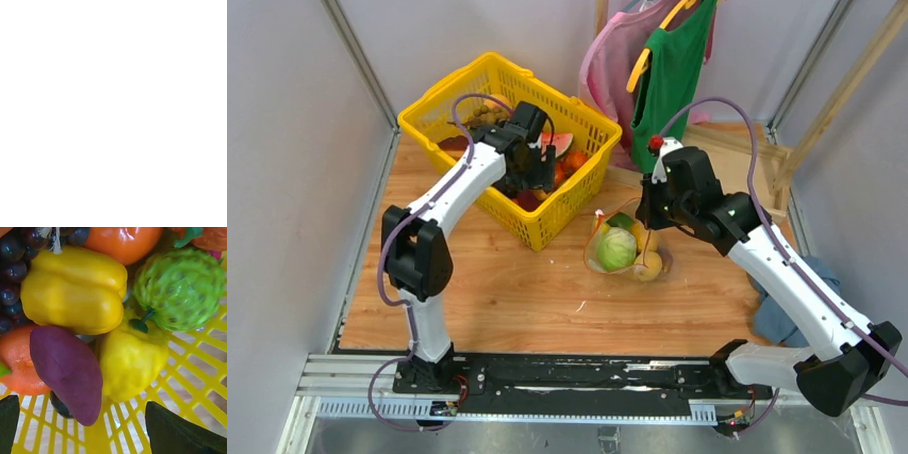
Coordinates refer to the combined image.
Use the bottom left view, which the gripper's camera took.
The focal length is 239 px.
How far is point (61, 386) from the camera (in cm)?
18.4
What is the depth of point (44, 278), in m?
0.17
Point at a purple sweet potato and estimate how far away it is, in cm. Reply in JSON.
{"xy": [67, 371], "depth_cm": 18.0}
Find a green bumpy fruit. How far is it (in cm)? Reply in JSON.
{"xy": [180, 285], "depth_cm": 18.8}
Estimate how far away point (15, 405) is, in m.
0.14
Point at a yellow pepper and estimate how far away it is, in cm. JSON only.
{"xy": [75, 288], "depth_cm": 17.3}
